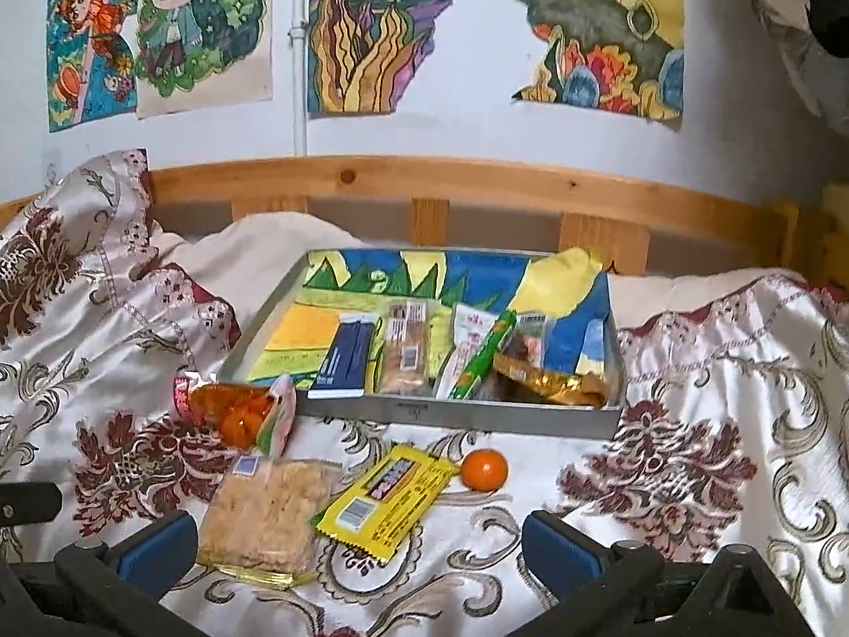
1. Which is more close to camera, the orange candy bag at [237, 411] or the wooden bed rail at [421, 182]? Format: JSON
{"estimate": "orange candy bag"}
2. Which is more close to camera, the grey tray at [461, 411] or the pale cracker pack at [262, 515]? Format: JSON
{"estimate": "pale cracker pack"}
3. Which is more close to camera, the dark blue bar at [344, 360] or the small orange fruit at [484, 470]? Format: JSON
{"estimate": "small orange fruit"}
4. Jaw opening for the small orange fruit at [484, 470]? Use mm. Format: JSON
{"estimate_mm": 34}
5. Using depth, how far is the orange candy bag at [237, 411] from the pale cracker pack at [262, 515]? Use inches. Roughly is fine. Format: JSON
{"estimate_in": 4}
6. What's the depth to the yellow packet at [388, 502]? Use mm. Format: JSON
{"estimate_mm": 317}
